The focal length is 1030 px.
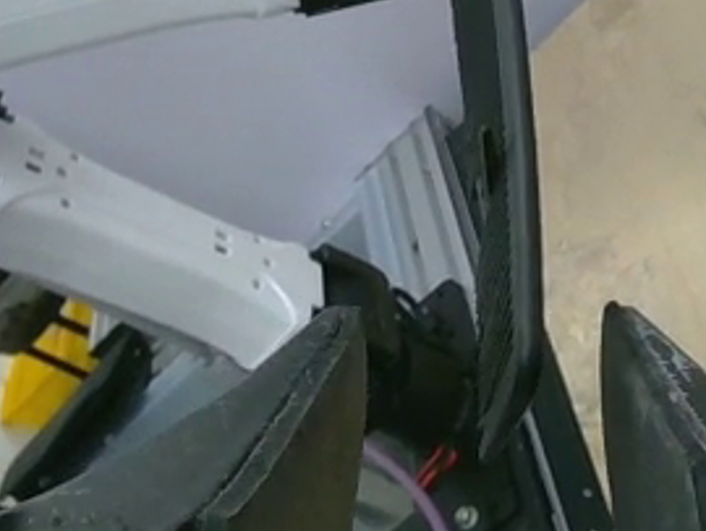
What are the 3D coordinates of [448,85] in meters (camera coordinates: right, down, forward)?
(0.082, -0.154, 0.868)

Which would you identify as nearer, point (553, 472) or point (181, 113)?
point (553, 472)

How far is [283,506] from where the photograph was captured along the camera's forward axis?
0.307ft

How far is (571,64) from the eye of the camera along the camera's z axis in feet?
2.506

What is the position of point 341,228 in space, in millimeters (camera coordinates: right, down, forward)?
(-8, -33, 914)

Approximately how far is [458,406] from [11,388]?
2.436 m

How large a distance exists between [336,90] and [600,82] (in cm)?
23.5

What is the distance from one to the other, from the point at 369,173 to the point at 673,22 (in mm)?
319

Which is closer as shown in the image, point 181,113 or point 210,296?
point 210,296

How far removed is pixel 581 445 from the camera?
23.59 inches

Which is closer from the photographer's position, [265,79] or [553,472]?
[553,472]

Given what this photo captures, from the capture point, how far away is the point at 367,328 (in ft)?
1.960

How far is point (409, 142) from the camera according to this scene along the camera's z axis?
88.7 cm

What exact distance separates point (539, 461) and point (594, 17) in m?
0.349

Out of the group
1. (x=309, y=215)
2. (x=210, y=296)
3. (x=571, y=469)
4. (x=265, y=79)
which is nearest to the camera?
(x=210, y=296)

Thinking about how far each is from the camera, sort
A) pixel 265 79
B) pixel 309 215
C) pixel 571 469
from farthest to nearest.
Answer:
1. pixel 309 215
2. pixel 265 79
3. pixel 571 469

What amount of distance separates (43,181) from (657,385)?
17.73 inches

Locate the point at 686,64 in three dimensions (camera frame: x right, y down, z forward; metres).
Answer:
(0.223, -0.135, 0.662)

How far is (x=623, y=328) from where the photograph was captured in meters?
0.127

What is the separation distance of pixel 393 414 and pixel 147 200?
0.650 feet

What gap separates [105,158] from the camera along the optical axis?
0.883 metres

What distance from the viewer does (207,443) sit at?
0.095 metres

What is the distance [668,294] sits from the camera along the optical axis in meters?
0.593
